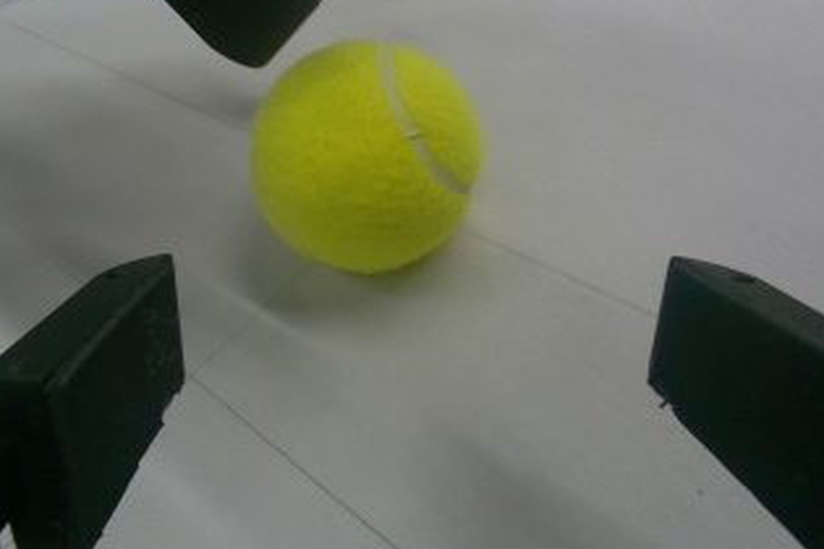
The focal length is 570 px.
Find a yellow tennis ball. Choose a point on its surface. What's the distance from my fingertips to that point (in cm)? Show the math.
Where the fingertips would meet: at (407, 289), depth ≈ 11.2 cm
Yellow tennis ball: at (370, 155), depth ≈ 13.8 cm
Ahead = object depth - fingertip depth = 13.8 - 11.2 = 2.6 cm
Right of the fingertips ≈ -0.7 cm
Down from the fingertips ≈ -3.1 cm
Total distance = sqrt(ahead^2 + right^2 + down^2) = sqrt(2.6^2 + (-0.7)^2 + (-3.1)^2) = 4.1 cm
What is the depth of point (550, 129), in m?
0.221
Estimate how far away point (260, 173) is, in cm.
15.5
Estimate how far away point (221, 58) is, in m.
0.289
